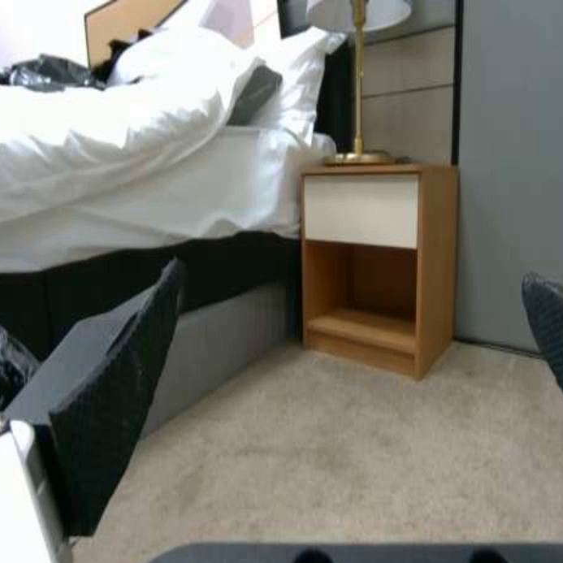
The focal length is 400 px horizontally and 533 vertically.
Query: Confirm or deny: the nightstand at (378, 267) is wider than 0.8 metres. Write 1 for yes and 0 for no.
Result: 0
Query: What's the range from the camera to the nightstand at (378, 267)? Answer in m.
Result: 1.31 metres
